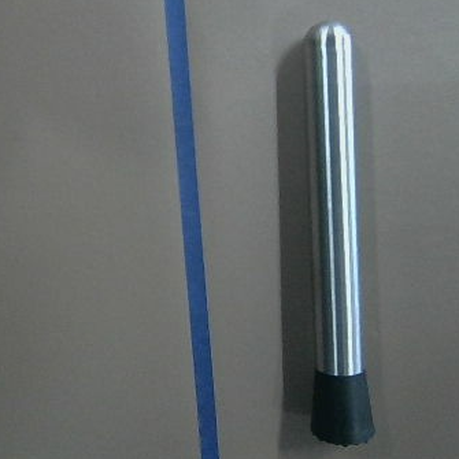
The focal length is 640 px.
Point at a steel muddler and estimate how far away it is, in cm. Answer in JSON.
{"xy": [339, 250], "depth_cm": 31.7}
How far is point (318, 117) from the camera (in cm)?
31.4
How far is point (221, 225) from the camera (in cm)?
33.1
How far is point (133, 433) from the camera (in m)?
0.341
